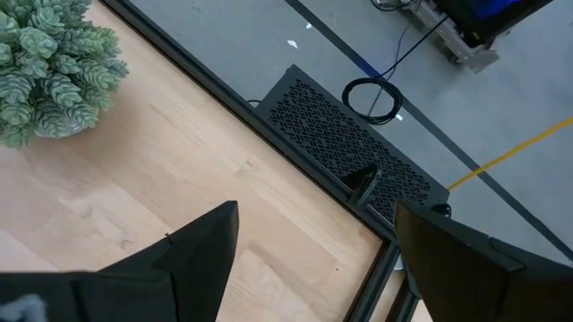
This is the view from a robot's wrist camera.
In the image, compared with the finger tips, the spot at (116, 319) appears lower.
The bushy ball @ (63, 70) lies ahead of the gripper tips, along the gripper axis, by 16.0 cm.
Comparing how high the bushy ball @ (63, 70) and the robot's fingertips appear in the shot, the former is higher.
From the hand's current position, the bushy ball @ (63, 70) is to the left.
